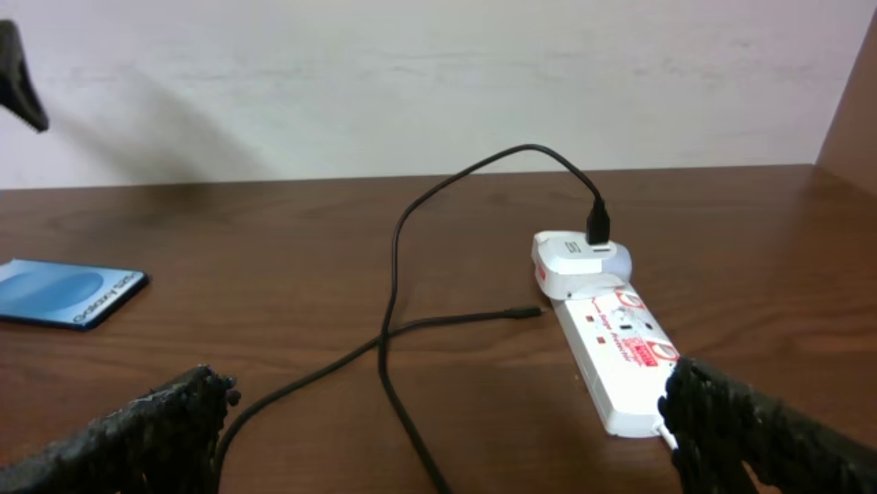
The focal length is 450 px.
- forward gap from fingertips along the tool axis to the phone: 10.3 inches.
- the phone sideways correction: Left by 13.2 inches.
